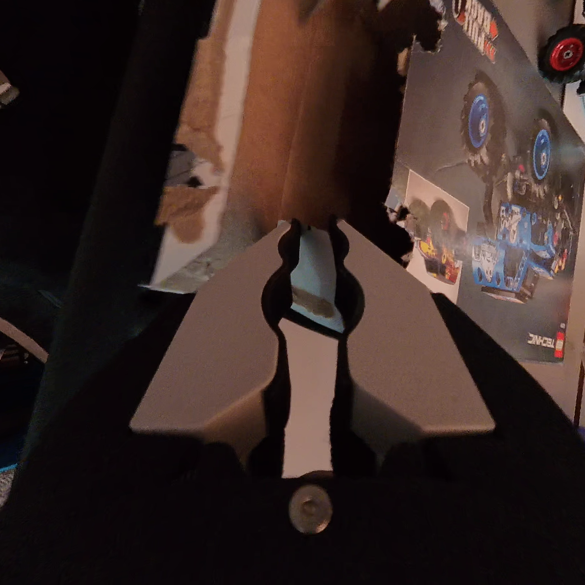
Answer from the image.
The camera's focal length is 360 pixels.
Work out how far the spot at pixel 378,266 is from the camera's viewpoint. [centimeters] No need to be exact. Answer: Maybe 10 centimeters.
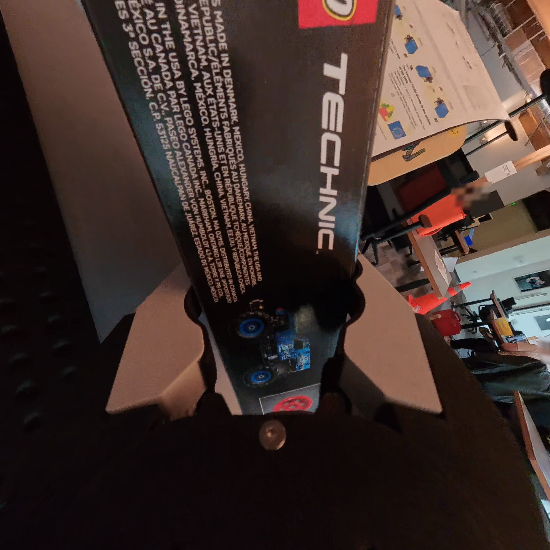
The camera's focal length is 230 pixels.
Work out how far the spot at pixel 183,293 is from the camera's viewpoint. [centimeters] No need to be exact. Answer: Maybe 10 centimeters.
